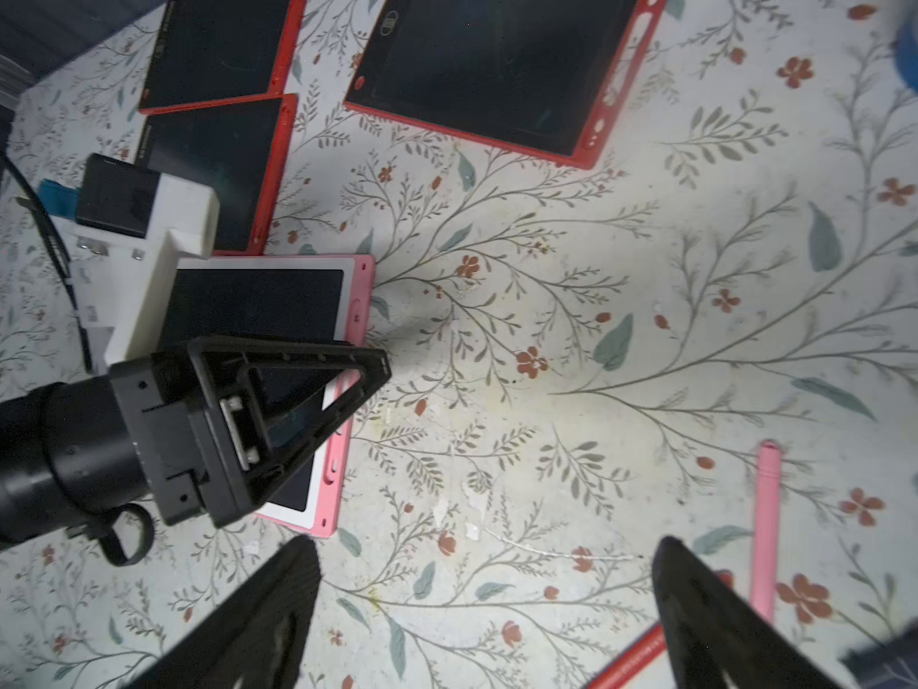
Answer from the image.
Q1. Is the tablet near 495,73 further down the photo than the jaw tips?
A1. No

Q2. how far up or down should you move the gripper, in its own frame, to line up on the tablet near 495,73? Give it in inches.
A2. Up by 4.8 in

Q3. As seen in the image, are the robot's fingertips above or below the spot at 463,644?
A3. Above

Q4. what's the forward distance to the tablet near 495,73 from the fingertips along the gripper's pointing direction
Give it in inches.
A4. 10.3 in

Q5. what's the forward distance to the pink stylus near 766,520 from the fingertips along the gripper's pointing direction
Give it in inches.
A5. 2.6 in

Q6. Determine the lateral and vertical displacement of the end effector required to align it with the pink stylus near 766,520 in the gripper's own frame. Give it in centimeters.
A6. Right by 13.2 cm / down by 6.7 cm

